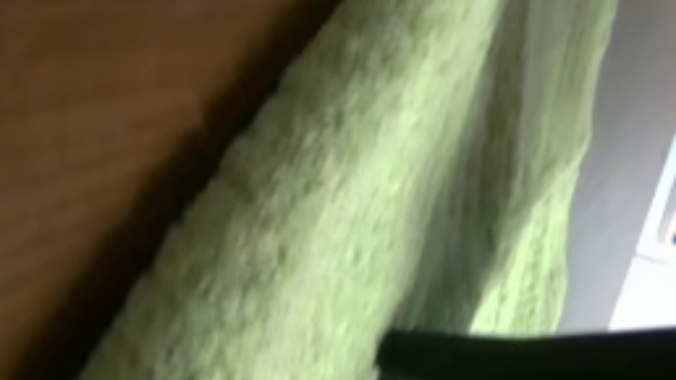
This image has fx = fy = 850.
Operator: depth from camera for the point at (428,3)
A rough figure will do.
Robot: Maybe 0.14 m.
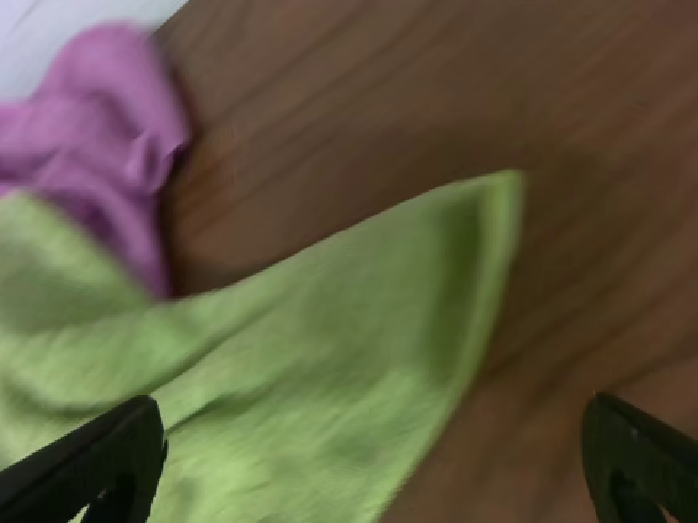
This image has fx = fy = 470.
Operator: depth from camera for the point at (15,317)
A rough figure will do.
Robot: Maybe 0.18 m.
